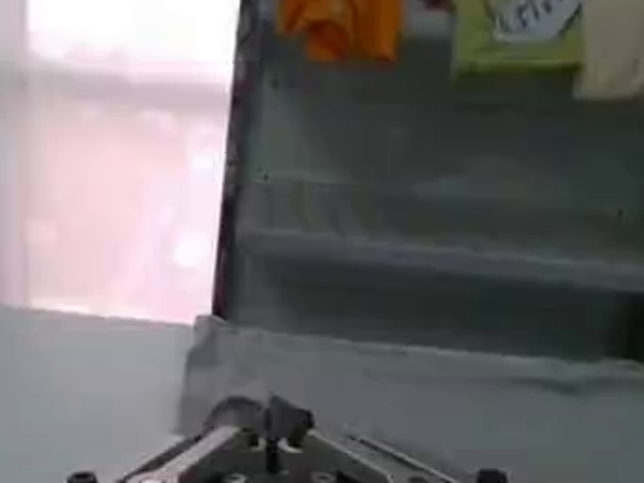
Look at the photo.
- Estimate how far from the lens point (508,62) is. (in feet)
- Approx. 3.2 ft
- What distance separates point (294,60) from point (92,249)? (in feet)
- Approx. 2.4 ft
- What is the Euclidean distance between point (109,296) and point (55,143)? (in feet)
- Approx. 1.4 ft
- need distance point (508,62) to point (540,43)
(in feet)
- Approx. 0.2 ft
